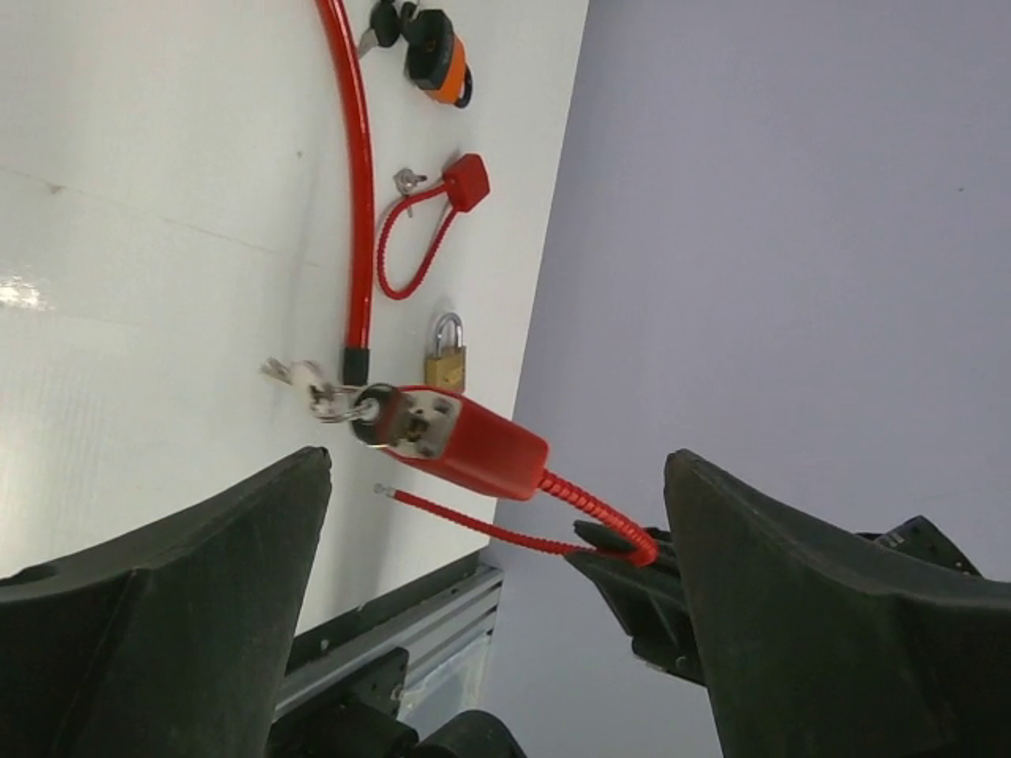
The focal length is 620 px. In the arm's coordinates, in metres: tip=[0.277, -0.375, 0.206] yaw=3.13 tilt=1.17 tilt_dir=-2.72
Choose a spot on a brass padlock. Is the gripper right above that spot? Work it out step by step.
Brass padlock: pixel (447, 362)
Spot straight below the gripper: (493, 464)
Error right in the image ≈ 0.271 m, ignoring height (the point only appears left of the landing spot because of the viewpoint)
Error up in the image ≈ -0.123 m, ignoring height (the point only appears above the landing spot because of the viewpoint)
Image right, in the arm's axes = (cos(yaw), sin(yaw)) = (cos(3.13), sin(3.13)) = (-1.000, 0.012)
Image up, in the arm's axes = (-sin(yaw), cos(yaw)) = (-0.012, -1.000)
Move = error right × image right + error up × image up = 0.271 × (-1.000, 0.012) + (-0.123) × (-0.012, -1.000) = (-0.270, 0.126) m
New position = tip + move = (0.277, -0.375) + (-0.270, 0.126) = (0.007, -0.249) m
Distance to move = √((-0.270)² + 0.126²) = 0.298 m
Lined up (within 0.02 m)? 0.298 ≥ 0.02, so no
